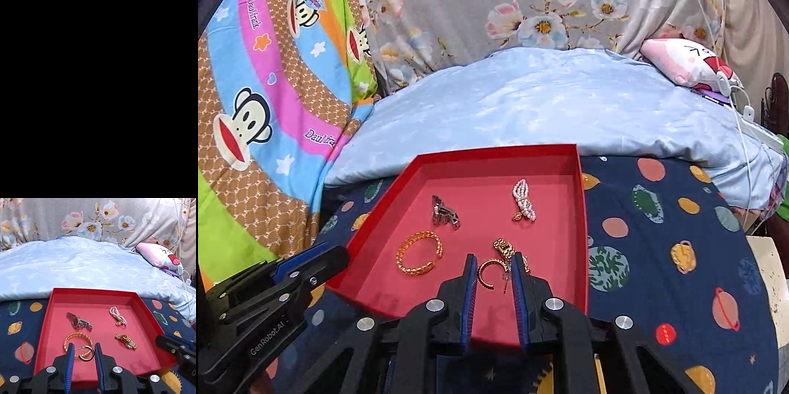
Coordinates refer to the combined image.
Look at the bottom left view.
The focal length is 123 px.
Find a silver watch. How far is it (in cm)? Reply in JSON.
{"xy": [79, 321], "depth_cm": 27.1}
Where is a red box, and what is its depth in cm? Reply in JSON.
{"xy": [148, 312], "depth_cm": 27.8}
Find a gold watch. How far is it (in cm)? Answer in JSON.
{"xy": [125, 341], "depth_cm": 24.7}
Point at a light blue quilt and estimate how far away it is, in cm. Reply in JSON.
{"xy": [63, 264], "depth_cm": 49.9}
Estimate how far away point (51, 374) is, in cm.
7.1
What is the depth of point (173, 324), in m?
0.320
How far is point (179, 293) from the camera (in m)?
0.466
